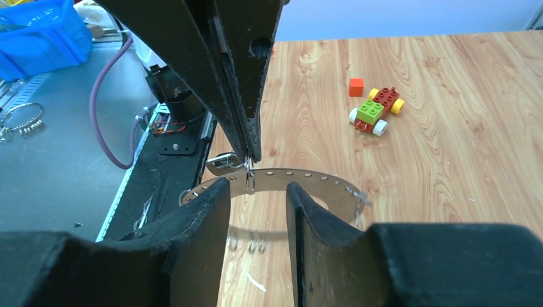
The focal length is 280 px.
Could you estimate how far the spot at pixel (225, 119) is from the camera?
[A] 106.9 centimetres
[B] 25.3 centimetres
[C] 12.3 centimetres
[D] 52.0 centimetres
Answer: C
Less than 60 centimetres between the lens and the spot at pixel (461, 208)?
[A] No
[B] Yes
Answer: B
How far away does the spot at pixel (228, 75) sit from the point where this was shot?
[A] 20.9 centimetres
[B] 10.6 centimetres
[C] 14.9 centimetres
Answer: B
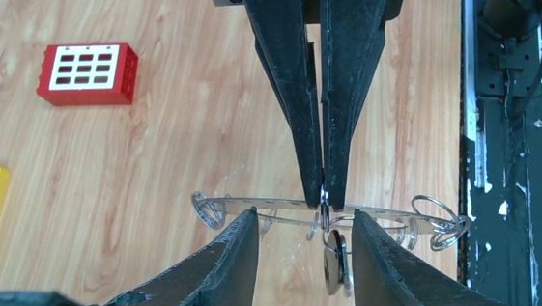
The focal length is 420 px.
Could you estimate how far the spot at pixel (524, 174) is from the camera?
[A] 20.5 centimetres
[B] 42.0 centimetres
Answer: B
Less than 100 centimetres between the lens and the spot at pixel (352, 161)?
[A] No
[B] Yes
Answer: B
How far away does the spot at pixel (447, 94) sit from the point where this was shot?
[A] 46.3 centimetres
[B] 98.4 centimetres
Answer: A
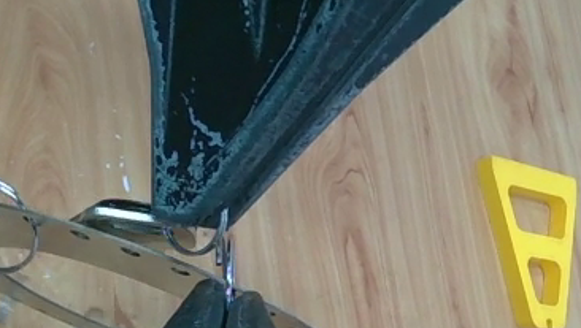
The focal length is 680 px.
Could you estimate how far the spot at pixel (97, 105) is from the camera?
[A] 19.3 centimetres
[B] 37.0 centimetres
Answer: B
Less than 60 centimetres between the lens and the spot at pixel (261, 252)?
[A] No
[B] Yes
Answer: B
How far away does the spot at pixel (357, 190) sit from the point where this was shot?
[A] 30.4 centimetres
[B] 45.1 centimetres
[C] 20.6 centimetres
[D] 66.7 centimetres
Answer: B
